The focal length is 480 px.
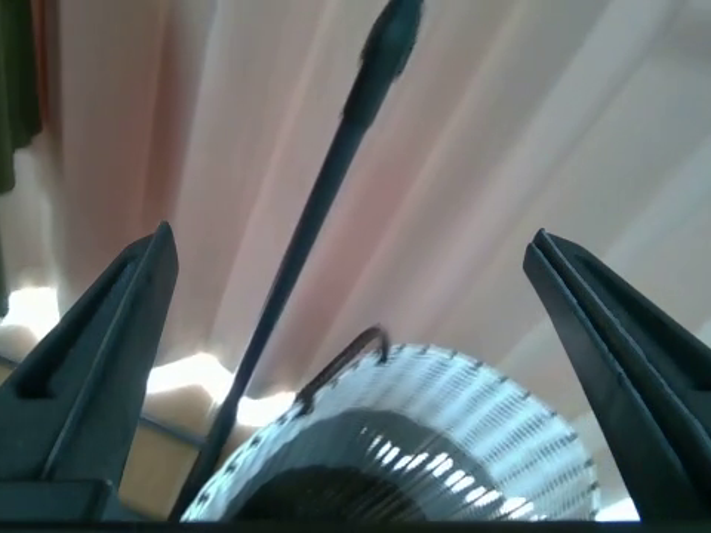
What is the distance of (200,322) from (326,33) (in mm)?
502

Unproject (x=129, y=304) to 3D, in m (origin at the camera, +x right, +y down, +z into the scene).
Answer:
(-0.055, 0.009, 0.112)

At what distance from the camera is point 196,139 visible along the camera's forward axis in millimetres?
562

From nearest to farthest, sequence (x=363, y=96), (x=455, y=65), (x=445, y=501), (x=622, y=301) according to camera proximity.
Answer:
(x=622, y=301) → (x=363, y=96) → (x=455, y=65) → (x=445, y=501)

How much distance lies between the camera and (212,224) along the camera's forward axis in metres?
0.64

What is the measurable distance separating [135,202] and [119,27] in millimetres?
226

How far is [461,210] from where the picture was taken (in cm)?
62.2

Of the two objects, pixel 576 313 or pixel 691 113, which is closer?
pixel 576 313

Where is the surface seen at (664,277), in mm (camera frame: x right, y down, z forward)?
(411, 15, 666)

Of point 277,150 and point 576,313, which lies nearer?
point 576,313

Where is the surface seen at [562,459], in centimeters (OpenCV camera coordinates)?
(26.1, 24.6, 62.4)

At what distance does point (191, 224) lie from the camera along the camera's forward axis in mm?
647

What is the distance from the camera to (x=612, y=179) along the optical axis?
58.4 cm

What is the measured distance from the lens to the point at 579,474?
60.2cm

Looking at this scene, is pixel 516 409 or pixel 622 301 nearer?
pixel 622 301

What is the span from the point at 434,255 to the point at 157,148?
38.8 cm

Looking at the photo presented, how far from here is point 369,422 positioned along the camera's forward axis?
704mm

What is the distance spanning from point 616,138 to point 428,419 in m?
0.42

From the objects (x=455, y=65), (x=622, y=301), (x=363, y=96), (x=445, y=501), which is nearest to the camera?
(x=622, y=301)

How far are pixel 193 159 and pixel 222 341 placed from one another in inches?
13.85

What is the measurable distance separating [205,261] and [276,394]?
34.0 centimetres

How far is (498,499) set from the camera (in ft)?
2.21

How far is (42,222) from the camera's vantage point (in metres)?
0.68
